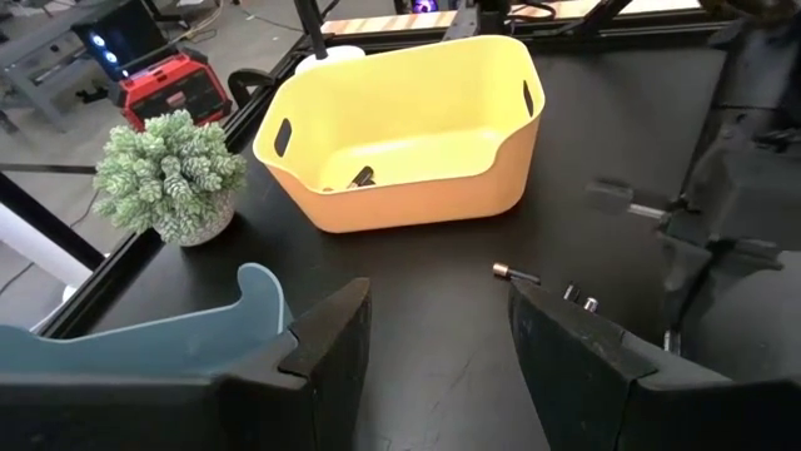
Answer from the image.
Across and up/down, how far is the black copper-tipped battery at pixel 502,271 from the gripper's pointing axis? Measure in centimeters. 8.4 to the right / 11.6 down
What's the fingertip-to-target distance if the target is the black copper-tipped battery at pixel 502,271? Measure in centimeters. 29.7
